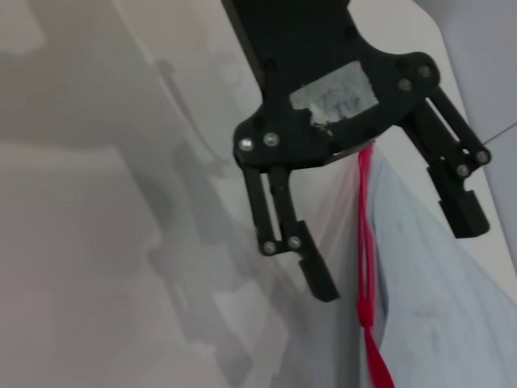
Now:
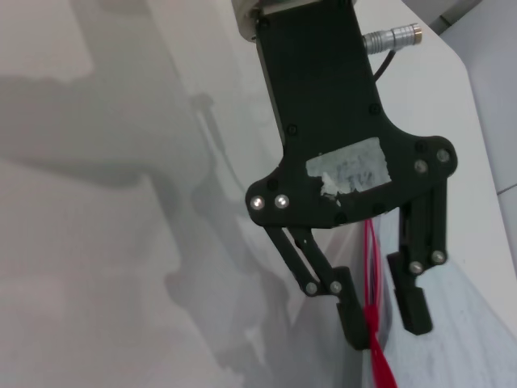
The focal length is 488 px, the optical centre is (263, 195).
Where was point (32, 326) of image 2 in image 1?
[19, 290]
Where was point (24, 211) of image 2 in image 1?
out of view
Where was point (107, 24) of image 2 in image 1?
out of view
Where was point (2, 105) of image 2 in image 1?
out of view
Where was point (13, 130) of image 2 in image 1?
out of view
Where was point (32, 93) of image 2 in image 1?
out of view
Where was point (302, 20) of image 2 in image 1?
out of view
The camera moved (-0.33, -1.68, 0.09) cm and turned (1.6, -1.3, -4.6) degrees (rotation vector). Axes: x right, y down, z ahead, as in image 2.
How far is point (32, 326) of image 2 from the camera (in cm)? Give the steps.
Same point in image 1: (19, 290)
Lens distortion: small
Corrected for the turn = (19, 290) rotated by (-1.6, 1.3, 4.6) degrees = (24, 284)
Shift in y = 284 - 326 = -42 px
Pixels from centre = 284 - 195 = 89 px
Depth = (focal length × move down - pixels from centre × move ahead) / shift = (488 × (-1.68) - 89 × 0.09) / (-42) = (-819.84 - 8.01) / (-42) = -827.85 / (-42) = 19.7 cm
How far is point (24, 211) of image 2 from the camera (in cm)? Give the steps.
Same point in image 1: out of view, so can't triangulate
Depth by eye ≈ 21.6 cm
